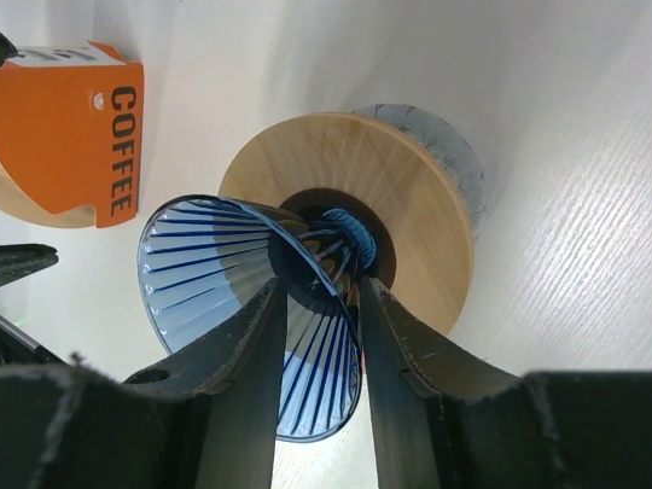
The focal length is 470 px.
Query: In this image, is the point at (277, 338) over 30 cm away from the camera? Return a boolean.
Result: False
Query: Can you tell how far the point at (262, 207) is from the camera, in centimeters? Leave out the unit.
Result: 16.1
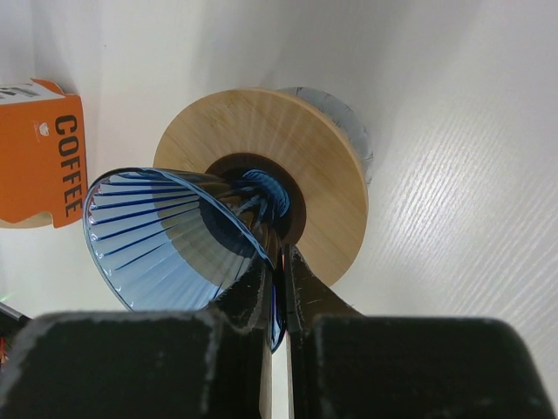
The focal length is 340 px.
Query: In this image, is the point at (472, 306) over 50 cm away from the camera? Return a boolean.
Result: False
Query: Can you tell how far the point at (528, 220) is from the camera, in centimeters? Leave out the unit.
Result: 24.2
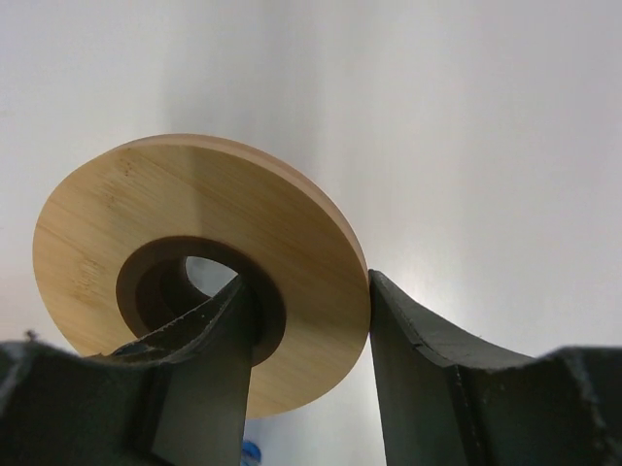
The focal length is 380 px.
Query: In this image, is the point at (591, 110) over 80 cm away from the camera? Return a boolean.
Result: False
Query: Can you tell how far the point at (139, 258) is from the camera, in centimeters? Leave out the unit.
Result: 13.1
